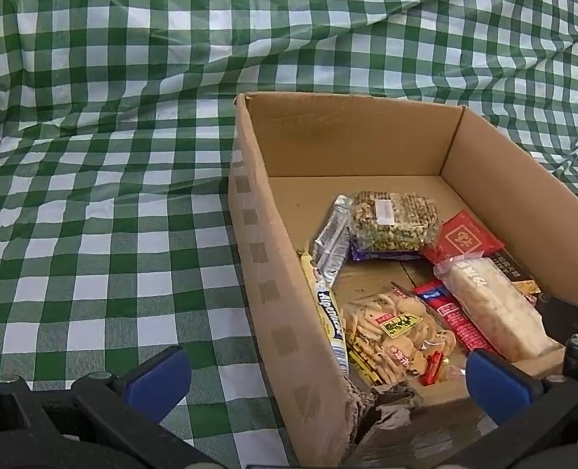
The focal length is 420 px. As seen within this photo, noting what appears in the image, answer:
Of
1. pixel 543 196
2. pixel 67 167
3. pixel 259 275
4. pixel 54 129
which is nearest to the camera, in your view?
pixel 259 275

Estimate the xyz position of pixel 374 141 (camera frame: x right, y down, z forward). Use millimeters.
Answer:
(99, -110, 485)

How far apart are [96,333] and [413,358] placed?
0.831 ft

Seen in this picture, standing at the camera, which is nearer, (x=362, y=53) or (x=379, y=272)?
(x=379, y=272)

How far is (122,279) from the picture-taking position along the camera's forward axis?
1.228ft

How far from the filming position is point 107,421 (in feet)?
0.24

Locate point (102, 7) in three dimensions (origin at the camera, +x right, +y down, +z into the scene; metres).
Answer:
(-0.268, -0.318, 0.492)

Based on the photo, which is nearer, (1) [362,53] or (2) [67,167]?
(2) [67,167]

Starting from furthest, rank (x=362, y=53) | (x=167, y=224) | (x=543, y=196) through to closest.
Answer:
(x=362, y=53)
(x=167, y=224)
(x=543, y=196)

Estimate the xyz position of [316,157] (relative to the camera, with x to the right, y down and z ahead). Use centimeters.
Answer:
(3.0, -8.9, 48.2)

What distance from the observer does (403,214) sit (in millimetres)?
368

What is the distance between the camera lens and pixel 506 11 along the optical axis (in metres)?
0.67

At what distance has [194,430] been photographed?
268 millimetres

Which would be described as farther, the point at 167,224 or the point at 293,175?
the point at 293,175

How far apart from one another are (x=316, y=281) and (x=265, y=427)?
0.11 meters

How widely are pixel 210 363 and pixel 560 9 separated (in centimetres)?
96.4

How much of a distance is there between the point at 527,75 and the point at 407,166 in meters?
0.47

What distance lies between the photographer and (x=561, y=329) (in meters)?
0.18

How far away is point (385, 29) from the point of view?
639mm

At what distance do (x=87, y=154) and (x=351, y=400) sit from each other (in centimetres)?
50.1

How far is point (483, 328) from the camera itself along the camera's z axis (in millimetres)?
309

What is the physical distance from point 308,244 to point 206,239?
110 millimetres

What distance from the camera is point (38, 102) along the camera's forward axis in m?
0.55
